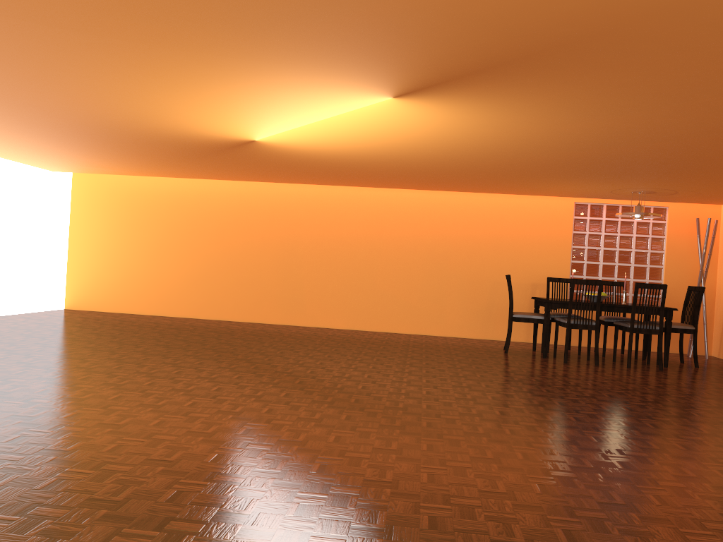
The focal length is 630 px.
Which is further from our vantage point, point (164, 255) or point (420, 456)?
point (164, 255)

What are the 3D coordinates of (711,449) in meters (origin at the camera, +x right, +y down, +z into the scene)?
(1.72, 0.88, 3.08)

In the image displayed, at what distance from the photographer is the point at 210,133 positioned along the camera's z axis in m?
4.70

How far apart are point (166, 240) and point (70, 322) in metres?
1.69

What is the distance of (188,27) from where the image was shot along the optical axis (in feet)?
8.31

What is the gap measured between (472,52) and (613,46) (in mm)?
548

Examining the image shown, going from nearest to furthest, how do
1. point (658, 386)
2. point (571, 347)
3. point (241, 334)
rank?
point (658, 386), point (241, 334), point (571, 347)

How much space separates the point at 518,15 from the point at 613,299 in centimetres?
589

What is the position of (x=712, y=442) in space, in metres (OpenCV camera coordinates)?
(1.80, 0.88, 3.22)

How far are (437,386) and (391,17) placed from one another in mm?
2673

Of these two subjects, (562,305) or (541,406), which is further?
(562,305)

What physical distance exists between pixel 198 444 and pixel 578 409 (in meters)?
2.34

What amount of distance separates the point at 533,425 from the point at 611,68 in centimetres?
182

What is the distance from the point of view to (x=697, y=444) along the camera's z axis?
3158 mm

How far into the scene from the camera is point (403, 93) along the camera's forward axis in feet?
10.8

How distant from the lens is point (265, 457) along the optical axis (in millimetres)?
2515

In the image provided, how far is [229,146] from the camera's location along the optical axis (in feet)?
17.0

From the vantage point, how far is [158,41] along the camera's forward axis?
2732 mm

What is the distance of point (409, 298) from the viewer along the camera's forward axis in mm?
7662

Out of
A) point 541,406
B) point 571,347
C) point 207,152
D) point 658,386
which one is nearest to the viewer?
point 541,406

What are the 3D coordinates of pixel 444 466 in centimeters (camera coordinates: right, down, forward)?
(34, 79, 255)

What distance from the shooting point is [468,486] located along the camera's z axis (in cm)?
232

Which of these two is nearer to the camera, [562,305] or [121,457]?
[121,457]
